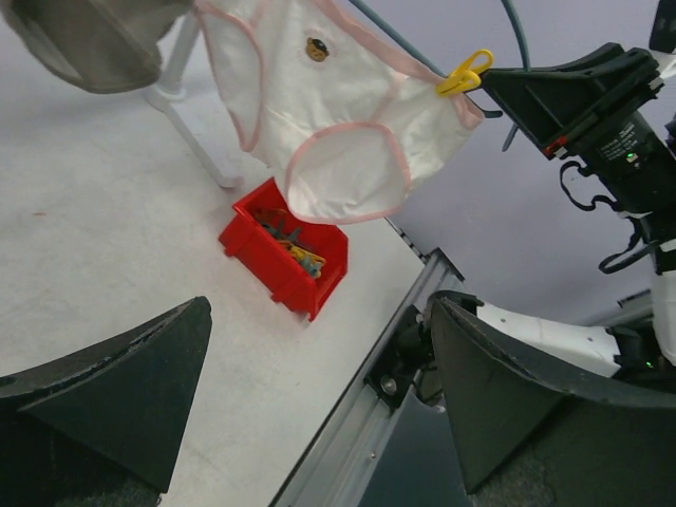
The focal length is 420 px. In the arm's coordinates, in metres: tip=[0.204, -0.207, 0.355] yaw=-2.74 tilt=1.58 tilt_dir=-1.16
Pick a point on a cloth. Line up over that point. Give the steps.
Cloth: pixel (351, 126)
Where the gripper would land: (104, 474)
Offset right in the picture ≈ 0.070 m
Offset up in the picture ≈ 0.267 m
Picture right, in the arm's axes = (cos(yaw), sin(yaw)) = (cos(-2.74), sin(-2.74)) = (-0.920, -0.391)
Picture up, in the arm's axes = (-sin(yaw), cos(yaw)) = (0.391, -0.920)
Move = offset right × picture right + offset up × picture up = 0.070 × (-0.920, -0.391) + 0.267 × (0.391, -0.920) = (0.040, -0.273) m
Target = tip + move = (0.204, -0.207) + (0.040, -0.273) = (0.244, -0.480) m
Distance to move = √(0.040² + (-0.273)²) = 0.276 m
Lined up to begin with (within 0.02 m)? 0.276 ≥ 0.02, so no
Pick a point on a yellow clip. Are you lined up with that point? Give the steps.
Yellow clip: pixel (463, 79)
Where the gripper would land: (104, 474)
Offset right in the picture ≈ 0.113 m
Offset up in the picture ≈ 0.255 m
Picture right, in the arm's axes = (cos(yaw), sin(yaw)) = (cos(-2.74), sin(-2.74)) = (-0.920, -0.391)
Picture up, in the arm's axes = (-sin(yaw), cos(yaw)) = (0.391, -0.920)
Move = offset right × picture right + offset up × picture up = 0.113 × (-0.920, -0.391) + 0.255 × (0.391, -0.920) = (-0.004, -0.279) m
Target = tip + move = (0.204, -0.207) + (-0.004, -0.279) = (0.200, -0.486) m
Distance to move = √((-0.004)² + (-0.279)²) = 0.279 m
Lined up (within 0.02 m)? 0.279 ≥ 0.02, so no
